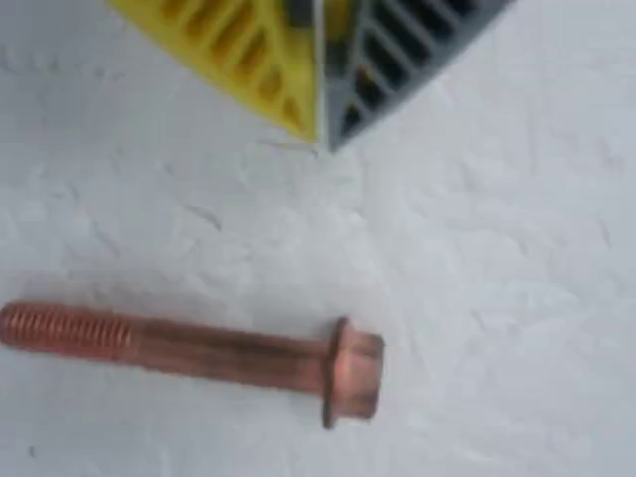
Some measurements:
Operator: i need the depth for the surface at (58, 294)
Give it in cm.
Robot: 15.8 cm.
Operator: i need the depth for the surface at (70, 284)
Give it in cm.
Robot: 15.8 cm.
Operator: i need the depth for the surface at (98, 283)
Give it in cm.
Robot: 15.8 cm.
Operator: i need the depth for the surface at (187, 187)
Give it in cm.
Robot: 16.0 cm.
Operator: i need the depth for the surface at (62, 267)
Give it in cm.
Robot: 15.8 cm.
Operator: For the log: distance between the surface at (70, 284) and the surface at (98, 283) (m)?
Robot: 0.010 m.
